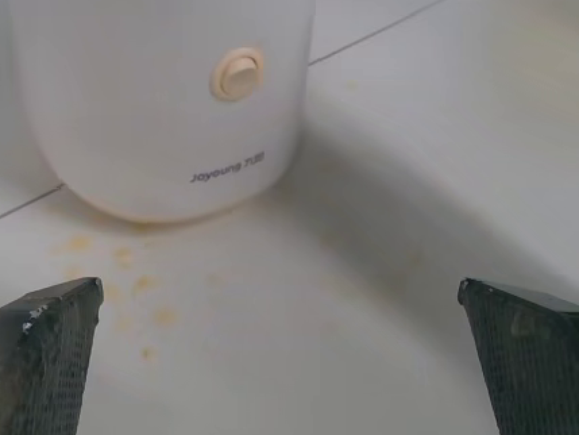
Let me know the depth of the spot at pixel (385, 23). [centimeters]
40.7 cm
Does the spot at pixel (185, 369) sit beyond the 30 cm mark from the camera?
No
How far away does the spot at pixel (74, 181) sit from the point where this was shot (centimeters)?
24.2 cm
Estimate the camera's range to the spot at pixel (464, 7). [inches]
17.4 in
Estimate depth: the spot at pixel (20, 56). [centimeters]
22.0 cm
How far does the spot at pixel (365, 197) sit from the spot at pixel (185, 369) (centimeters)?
13.5 cm
